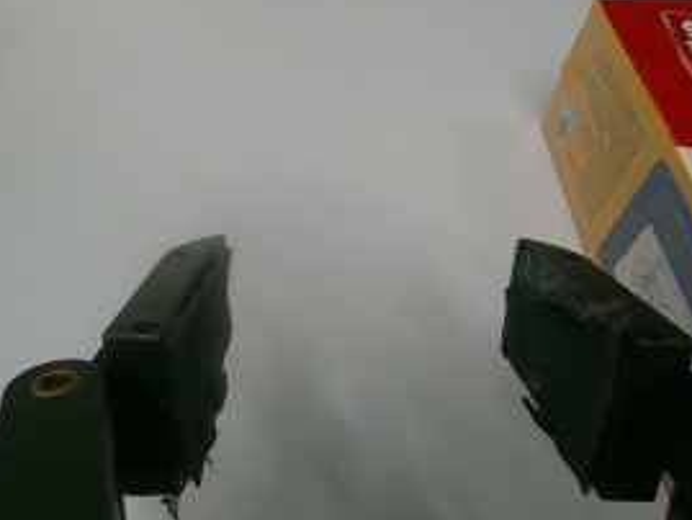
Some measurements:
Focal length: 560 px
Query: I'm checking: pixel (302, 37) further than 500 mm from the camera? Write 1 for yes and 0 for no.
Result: 0
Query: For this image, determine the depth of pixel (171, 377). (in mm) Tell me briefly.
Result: Pixel (171, 377) has a depth from the camera of 69 mm.
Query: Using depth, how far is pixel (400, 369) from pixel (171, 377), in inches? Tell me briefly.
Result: The distance of pixel (400, 369) from pixel (171, 377) is about 3.9 in.
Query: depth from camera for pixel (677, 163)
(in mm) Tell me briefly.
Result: The distance between the lens and pixel (677, 163) is 134 mm.
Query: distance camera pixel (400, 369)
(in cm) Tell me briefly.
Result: Pixel (400, 369) sits 15.9 cm from the camera.
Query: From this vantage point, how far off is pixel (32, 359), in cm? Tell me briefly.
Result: Pixel (32, 359) appears at a camera distance of 15.5 cm.
